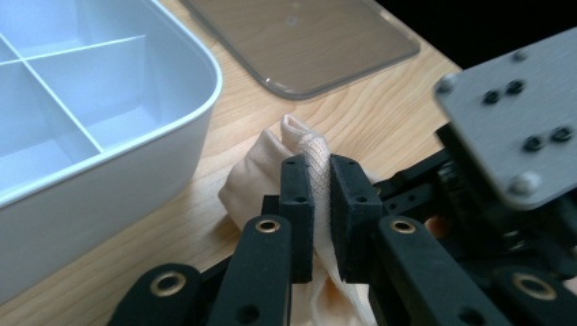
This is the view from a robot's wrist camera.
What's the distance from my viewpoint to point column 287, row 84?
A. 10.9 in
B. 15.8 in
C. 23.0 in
A
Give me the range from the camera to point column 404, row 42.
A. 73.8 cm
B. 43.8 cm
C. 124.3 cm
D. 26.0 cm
B
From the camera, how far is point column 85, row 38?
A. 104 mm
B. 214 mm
B
